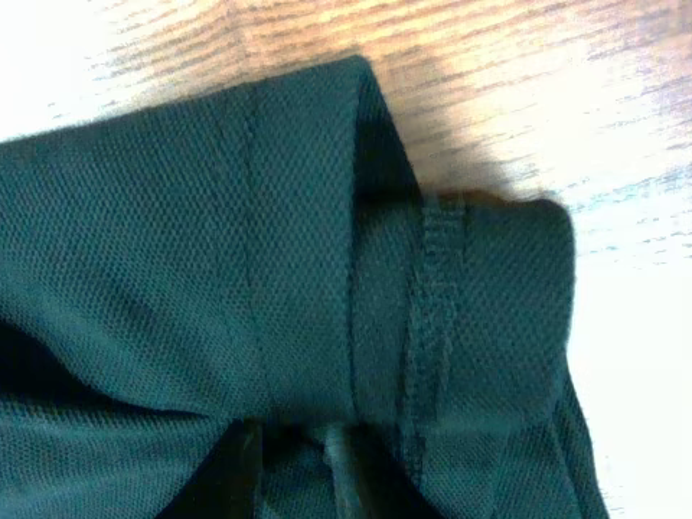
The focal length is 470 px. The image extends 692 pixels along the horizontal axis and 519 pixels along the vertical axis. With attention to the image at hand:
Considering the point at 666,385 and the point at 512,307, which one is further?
the point at 666,385

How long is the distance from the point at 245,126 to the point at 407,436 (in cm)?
5.9

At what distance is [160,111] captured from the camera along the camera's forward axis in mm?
71

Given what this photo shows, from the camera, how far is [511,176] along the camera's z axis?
87 millimetres

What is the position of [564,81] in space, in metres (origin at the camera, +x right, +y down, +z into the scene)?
(0.037, -0.030, 0.082)

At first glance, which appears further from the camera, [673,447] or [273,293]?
[673,447]

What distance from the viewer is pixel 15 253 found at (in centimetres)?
7.4

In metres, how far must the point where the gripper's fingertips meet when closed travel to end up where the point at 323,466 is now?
0.008

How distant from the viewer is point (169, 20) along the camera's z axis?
0.076 meters

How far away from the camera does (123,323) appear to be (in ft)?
0.254

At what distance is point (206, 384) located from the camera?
8.2cm

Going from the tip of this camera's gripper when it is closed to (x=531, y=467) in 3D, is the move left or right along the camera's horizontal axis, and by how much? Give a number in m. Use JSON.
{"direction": "right", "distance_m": 0.045}

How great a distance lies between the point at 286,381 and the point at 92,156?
4.8cm

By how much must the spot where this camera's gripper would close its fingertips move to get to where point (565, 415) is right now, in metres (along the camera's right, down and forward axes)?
(0.052, -0.003, 0.003)

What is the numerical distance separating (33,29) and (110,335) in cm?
5.5

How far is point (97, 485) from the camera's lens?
96 mm

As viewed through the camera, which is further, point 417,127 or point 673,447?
point 673,447

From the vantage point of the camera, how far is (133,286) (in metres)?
0.074

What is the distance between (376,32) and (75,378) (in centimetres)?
8.5

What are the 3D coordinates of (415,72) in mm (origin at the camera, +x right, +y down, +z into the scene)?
(12, -32, 81)

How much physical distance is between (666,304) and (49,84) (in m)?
0.122

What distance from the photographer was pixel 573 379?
0.326 feet

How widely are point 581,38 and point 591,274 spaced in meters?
0.042

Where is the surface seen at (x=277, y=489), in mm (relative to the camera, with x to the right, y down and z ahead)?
(-14, 45, 91)
